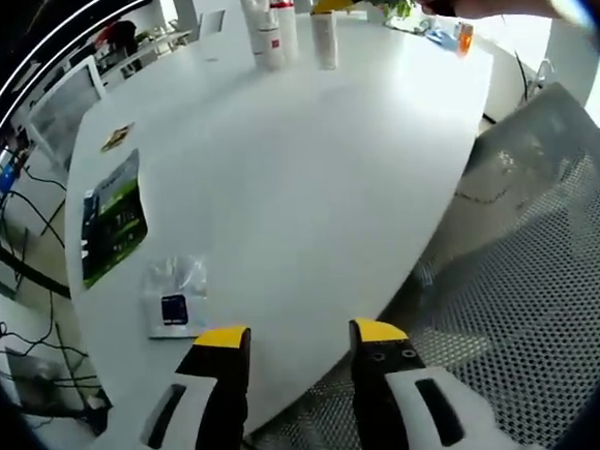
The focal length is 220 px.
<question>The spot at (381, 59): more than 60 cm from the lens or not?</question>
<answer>Nope.</answer>
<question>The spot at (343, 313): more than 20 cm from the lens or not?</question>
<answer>Nope.</answer>
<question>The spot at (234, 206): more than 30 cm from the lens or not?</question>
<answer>Nope.</answer>
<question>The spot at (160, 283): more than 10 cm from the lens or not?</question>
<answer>Yep.</answer>
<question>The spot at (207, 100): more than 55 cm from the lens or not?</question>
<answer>Nope.</answer>
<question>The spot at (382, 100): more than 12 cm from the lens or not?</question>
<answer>Yep.</answer>
